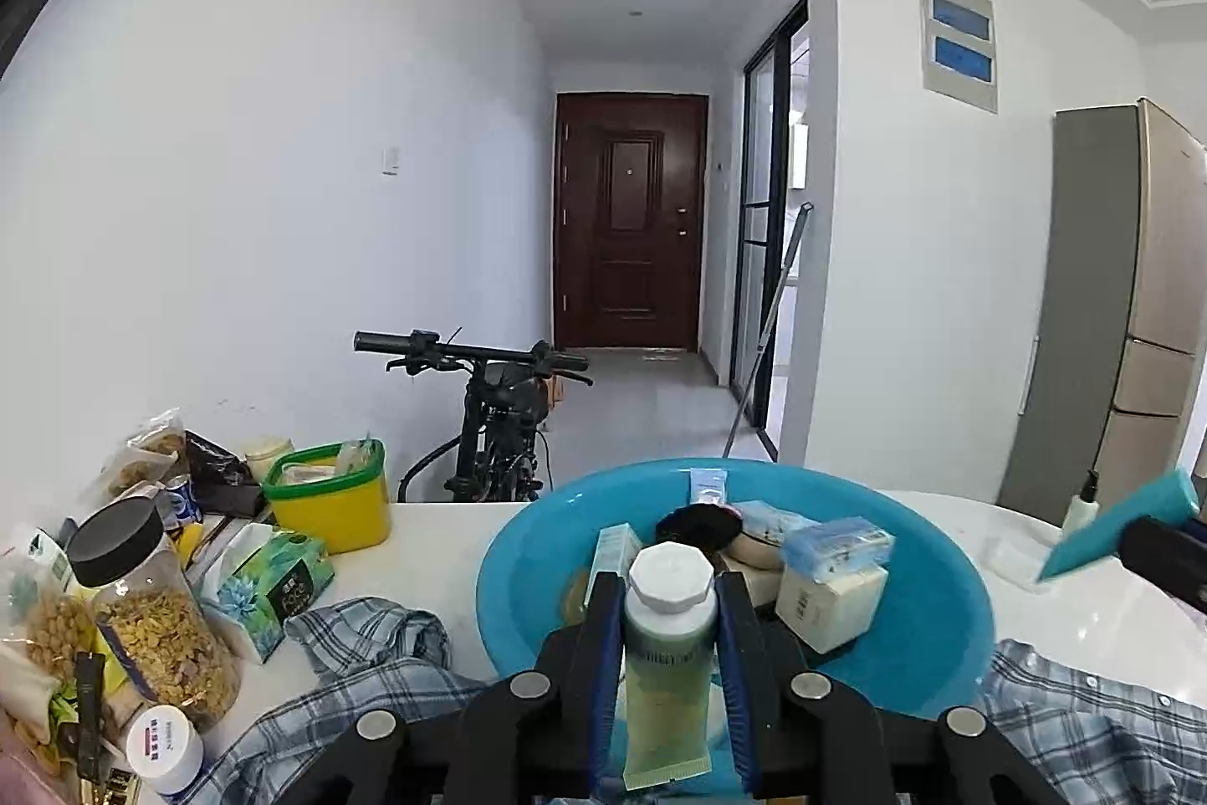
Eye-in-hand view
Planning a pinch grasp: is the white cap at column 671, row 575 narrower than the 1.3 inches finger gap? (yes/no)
yes

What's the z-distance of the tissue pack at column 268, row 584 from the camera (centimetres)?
~33.2 centimetres

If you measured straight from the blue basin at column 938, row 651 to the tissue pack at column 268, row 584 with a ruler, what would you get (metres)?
~0.524 metres

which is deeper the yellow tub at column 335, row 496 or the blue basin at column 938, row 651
the yellow tub

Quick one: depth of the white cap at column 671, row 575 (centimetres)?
~10.1 centimetres

